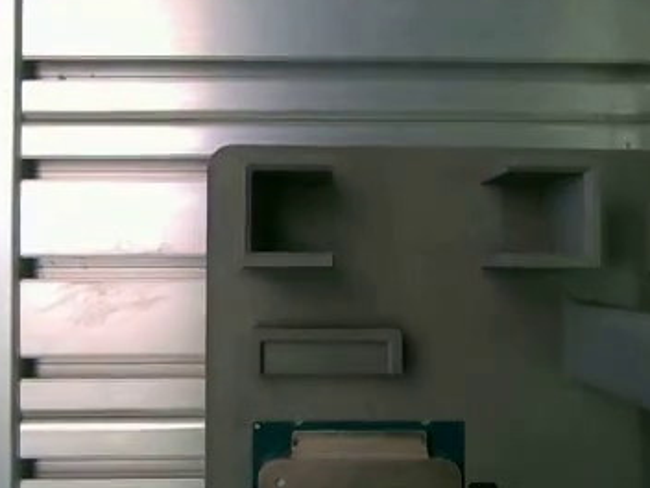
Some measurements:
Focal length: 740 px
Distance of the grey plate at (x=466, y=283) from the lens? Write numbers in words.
two hundred ninety-two millimetres
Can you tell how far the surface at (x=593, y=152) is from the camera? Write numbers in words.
two hundred ninety-six millimetres
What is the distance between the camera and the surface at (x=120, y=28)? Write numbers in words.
two hundred ninety-four millimetres
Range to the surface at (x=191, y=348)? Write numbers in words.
two hundred ninety-four millimetres
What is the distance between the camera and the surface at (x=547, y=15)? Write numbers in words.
three hundred three millimetres
